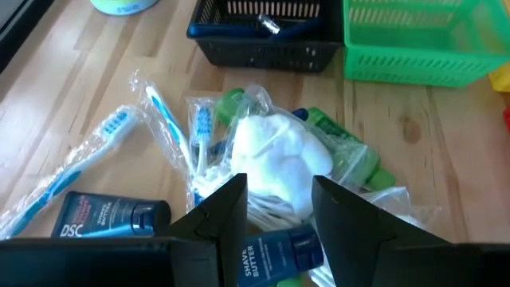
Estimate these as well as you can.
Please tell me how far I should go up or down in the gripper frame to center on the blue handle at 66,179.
5.3 centimeters down

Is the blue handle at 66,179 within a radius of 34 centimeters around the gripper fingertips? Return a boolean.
True

